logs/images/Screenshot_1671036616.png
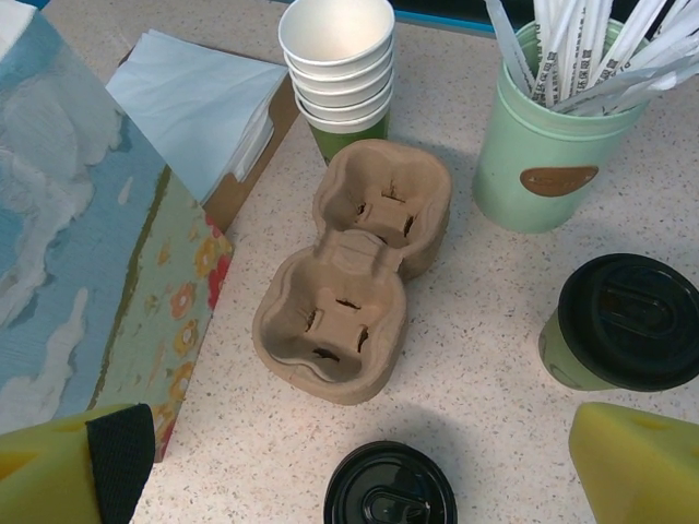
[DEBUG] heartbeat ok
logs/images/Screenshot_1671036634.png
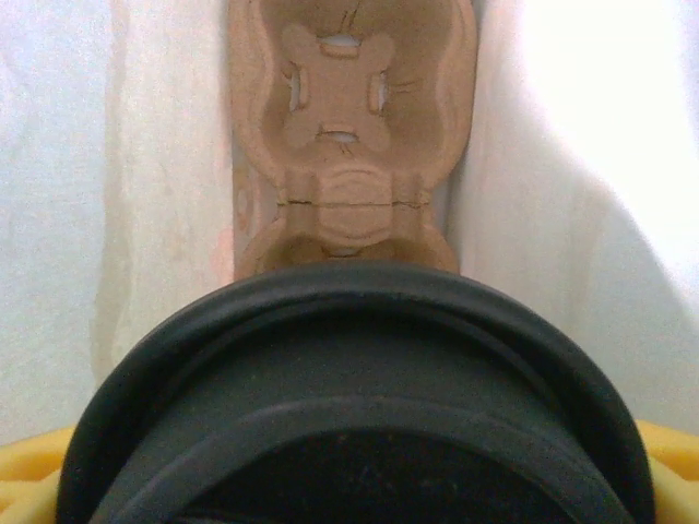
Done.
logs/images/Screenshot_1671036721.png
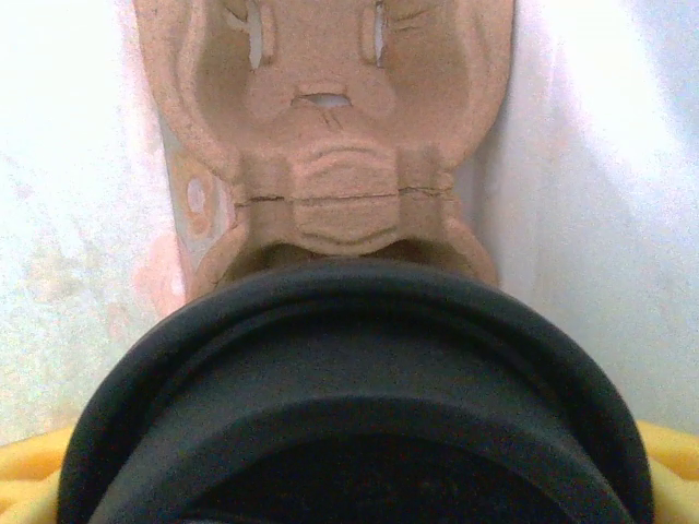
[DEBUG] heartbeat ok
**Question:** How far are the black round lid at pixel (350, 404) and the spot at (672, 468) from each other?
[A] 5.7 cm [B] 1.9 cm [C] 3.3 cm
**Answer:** A

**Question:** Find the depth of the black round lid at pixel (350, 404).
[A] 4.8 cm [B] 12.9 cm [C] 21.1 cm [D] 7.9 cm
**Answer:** A

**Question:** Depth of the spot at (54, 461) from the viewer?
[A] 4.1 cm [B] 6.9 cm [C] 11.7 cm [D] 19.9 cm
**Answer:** B

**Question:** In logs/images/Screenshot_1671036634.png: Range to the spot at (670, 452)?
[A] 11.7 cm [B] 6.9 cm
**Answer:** B

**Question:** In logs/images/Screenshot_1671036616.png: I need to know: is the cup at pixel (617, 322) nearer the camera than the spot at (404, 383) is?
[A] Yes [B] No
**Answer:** A

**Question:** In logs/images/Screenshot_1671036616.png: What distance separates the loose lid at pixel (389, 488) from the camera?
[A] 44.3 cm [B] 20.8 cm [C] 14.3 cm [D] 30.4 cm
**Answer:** D

